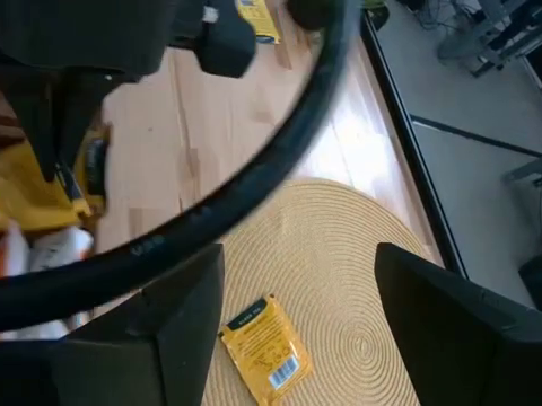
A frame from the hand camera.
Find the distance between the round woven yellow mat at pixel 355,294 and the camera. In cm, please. 38.7 cm
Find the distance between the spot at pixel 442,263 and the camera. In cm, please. 49.8 cm
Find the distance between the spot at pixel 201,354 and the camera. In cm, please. 8.2 cm
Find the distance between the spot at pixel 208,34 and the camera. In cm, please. 17.8 cm
